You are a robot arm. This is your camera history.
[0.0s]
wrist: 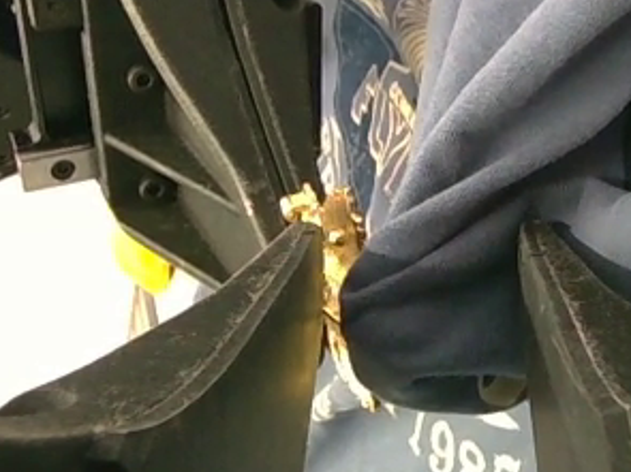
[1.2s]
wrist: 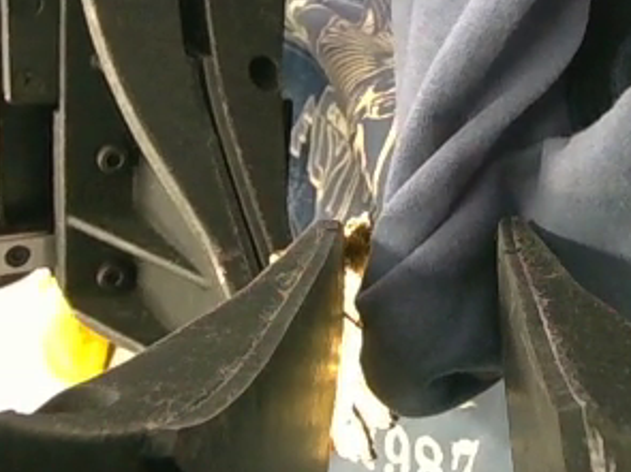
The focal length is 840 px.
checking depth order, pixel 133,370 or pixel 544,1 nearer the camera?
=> pixel 133,370
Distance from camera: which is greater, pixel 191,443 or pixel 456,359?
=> pixel 456,359
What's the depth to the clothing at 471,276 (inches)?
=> ~5.8 inches
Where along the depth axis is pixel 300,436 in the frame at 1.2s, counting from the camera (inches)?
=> ~4.3 inches
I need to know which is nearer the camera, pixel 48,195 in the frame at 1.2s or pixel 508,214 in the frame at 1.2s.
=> pixel 508,214 in the frame at 1.2s
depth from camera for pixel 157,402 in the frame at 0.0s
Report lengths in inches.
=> ~3.1 inches
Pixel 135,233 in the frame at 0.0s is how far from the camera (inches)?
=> ~8.6 inches
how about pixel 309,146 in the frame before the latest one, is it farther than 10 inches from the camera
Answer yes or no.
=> no
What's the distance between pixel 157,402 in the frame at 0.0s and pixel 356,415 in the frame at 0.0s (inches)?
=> ~9.5 inches
